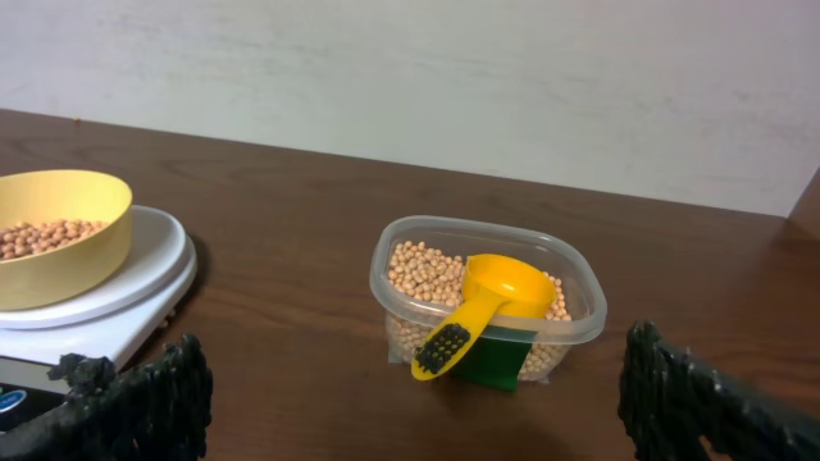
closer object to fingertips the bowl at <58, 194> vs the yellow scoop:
yellow scoop
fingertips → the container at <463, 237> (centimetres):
26
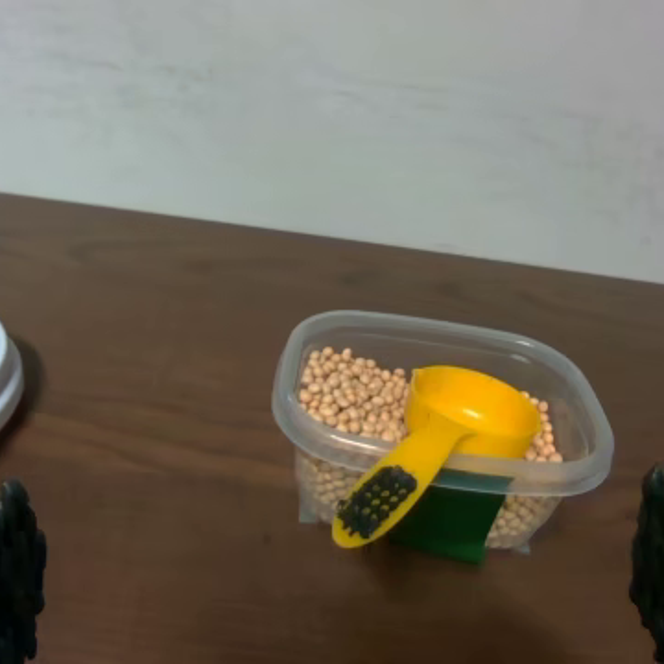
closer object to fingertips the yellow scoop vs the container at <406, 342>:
yellow scoop
